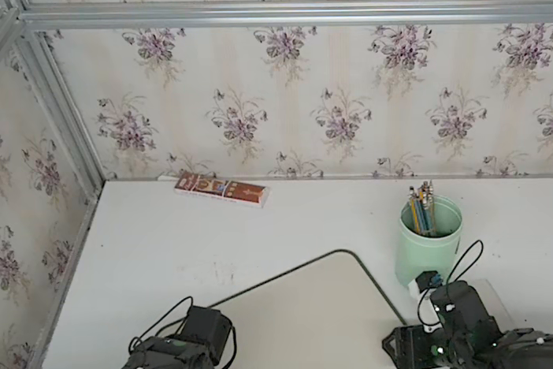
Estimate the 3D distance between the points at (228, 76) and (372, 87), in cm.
27.6
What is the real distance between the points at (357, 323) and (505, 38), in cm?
58.1
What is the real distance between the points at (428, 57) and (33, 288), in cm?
83.1
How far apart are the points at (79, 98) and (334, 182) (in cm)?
53.3
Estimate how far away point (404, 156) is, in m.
1.235
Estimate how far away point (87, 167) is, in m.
1.203
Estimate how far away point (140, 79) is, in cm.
109.0
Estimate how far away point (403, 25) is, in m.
1.036
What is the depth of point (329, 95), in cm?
113.3
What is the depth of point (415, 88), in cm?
112.2
